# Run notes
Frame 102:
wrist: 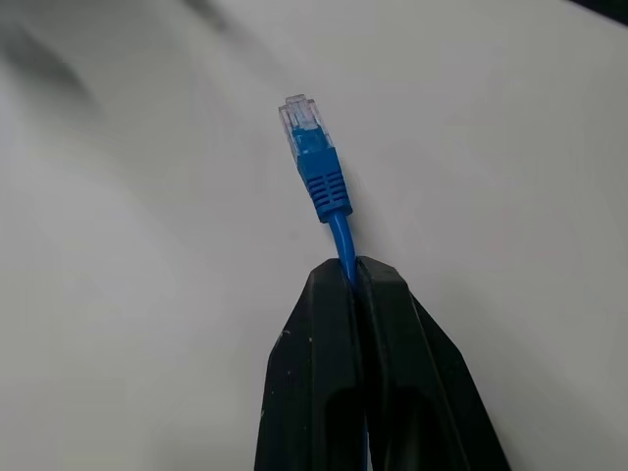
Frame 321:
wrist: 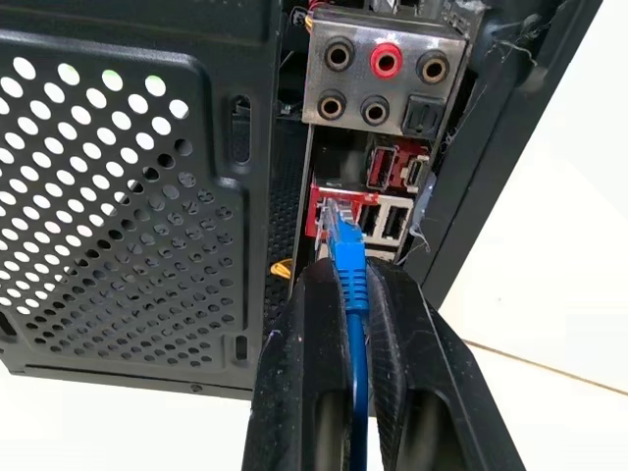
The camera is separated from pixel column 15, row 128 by 11.2 cm.
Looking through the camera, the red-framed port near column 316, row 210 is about 13.2 cm away.
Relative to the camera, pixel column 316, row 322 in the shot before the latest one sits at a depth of 6.8 cm.
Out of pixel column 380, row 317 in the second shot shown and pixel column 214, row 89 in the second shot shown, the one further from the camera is pixel column 214, row 89 in the second shot shown.
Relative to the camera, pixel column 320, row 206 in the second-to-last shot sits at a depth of 11.0 cm.
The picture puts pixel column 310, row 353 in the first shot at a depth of 6.4 cm.
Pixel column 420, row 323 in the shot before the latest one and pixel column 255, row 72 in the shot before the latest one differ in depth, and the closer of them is pixel column 420, row 323 in the shot before the latest one.
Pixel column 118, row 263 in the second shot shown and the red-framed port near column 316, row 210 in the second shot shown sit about 7.9 cm from each other.
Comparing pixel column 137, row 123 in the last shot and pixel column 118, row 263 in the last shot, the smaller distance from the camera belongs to pixel column 137, row 123 in the last shot.
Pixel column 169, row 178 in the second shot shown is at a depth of 12.4 cm.
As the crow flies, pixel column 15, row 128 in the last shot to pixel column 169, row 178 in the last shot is 4.5 cm.
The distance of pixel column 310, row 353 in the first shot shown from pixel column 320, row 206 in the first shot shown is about 5.4 cm.
